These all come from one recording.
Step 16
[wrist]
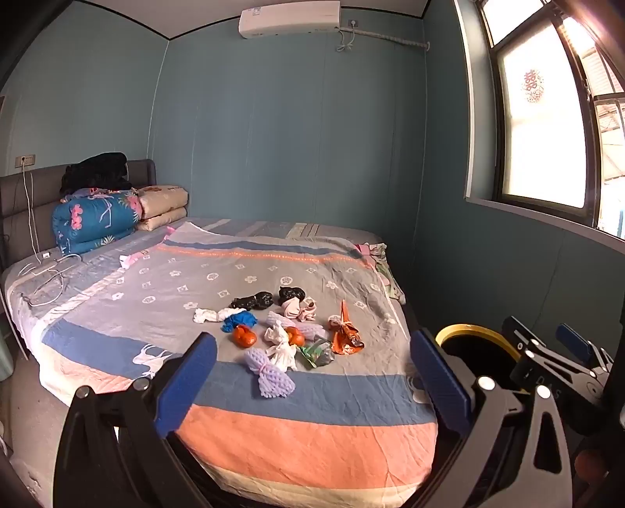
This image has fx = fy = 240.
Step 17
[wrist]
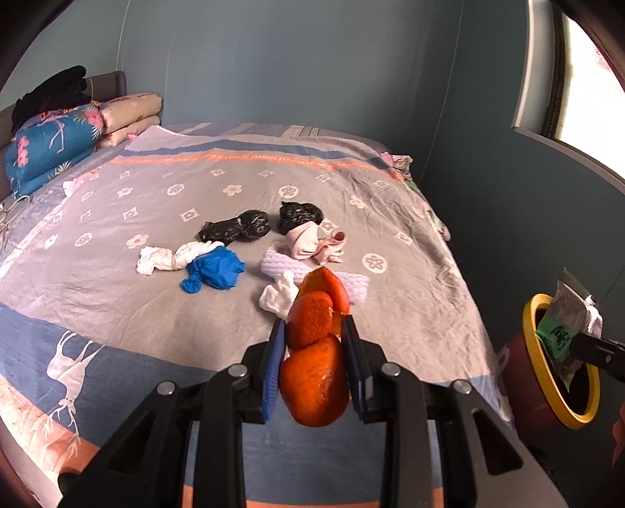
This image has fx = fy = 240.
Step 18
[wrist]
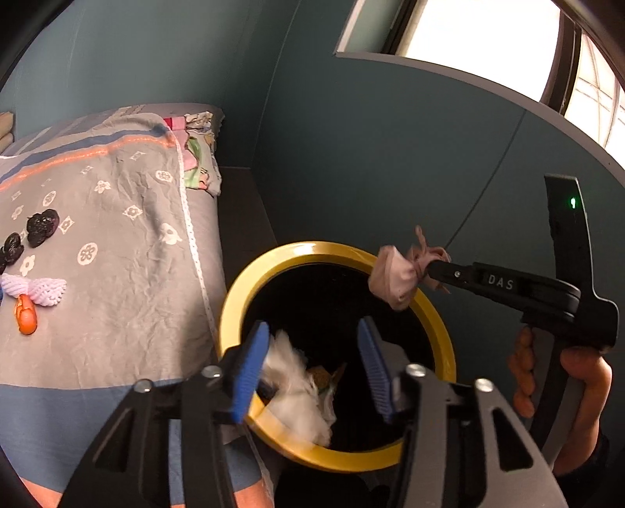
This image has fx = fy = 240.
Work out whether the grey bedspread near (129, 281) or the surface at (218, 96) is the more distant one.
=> the surface at (218, 96)
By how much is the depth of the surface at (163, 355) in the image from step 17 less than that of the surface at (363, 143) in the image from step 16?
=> 1.473 meters
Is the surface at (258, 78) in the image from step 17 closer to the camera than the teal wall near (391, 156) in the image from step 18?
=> no
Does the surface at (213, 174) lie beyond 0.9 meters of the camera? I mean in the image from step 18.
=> no
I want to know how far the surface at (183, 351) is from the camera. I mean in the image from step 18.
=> approximately 0.222 meters
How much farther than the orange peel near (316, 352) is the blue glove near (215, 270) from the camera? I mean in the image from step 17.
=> approximately 0.207 meters
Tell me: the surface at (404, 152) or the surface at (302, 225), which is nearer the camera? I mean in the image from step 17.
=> the surface at (302, 225)
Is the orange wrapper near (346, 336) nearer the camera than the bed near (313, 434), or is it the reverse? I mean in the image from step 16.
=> the bed
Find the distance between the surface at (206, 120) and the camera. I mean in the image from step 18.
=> approximately 0.695 meters
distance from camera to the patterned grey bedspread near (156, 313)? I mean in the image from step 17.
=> approximately 0.265 meters
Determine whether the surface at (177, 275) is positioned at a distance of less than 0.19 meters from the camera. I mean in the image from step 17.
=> no
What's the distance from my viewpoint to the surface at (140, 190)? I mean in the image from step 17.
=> approximately 0.480 meters
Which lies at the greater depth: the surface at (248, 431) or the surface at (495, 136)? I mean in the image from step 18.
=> the surface at (495, 136)
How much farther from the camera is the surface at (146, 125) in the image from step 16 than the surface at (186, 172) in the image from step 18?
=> 1.381 meters
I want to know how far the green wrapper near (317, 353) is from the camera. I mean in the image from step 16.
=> approximately 0.479 meters
